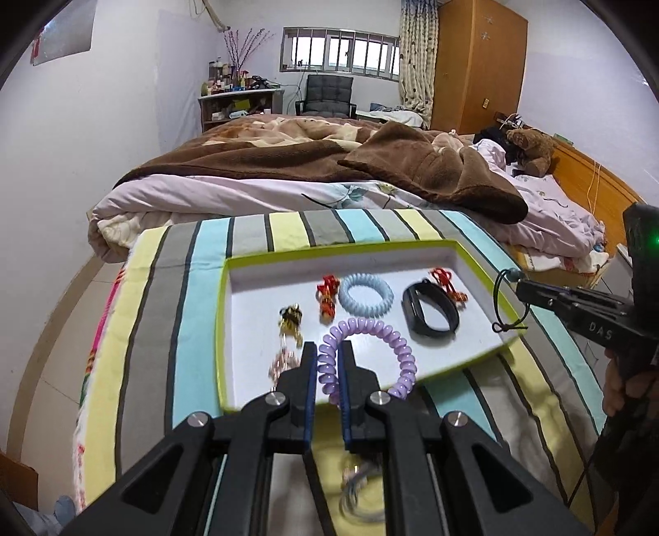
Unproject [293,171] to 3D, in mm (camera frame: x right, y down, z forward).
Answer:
(-88, -304, 637)

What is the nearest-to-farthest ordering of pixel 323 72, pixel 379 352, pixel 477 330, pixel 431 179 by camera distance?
pixel 379 352
pixel 477 330
pixel 431 179
pixel 323 72

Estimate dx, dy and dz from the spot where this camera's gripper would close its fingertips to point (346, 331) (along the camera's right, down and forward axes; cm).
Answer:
(1.2, -0.9, 0.7)

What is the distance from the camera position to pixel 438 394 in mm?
183

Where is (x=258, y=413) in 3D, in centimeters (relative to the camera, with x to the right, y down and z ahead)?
(-2.0, 3.9, 6.7)

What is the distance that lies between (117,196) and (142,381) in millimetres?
536

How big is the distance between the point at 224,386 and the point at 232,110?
260.5 cm

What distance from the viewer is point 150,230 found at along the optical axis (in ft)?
1.038

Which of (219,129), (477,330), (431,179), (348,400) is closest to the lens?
(348,400)

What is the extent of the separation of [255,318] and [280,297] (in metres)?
0.034

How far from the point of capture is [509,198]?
476 mm

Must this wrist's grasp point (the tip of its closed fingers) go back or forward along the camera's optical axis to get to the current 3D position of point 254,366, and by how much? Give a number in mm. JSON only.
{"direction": "forward", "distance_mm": 62}

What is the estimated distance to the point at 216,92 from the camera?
170.1 centimetres

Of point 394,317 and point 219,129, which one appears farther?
point 219,129

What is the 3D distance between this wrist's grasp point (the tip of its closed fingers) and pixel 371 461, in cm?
9.0

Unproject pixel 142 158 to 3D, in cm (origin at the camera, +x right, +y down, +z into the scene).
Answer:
(-119.2, -80.9, 117.3)

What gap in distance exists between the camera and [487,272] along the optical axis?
0.307m

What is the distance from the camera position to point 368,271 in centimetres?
28.2

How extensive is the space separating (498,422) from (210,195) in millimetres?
608

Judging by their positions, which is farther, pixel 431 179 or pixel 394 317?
pixel 431 179

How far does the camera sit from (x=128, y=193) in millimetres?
443

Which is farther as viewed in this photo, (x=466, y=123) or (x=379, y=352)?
(x=466, y=123)

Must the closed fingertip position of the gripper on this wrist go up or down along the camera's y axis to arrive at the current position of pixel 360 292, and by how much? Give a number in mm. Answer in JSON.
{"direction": "up", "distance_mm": 26}

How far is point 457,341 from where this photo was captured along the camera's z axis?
0.726 ft

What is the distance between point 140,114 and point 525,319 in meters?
1.954

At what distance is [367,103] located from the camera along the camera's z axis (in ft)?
6.787

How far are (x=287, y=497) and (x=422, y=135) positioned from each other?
0.924 m
